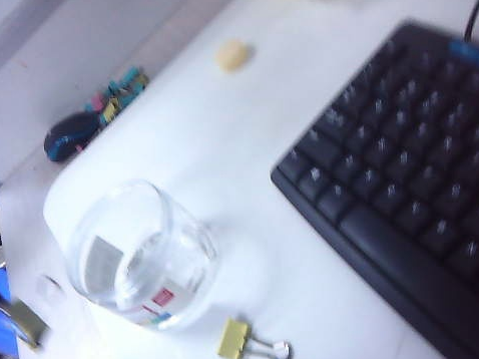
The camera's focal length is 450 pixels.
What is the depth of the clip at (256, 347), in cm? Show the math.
Physical span ≈ 4.7 cm
Edge pixels: (222, 336), (289, 358)
Apparent span = √((289 − 222)² + (358 − 336)²) = 71 px
Distance from the camera = focal length × physical span / apparent span = 450 × 4.7 / 71 = 29.8 cm
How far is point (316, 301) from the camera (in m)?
0.29
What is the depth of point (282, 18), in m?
0.45
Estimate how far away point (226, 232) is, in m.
0.37
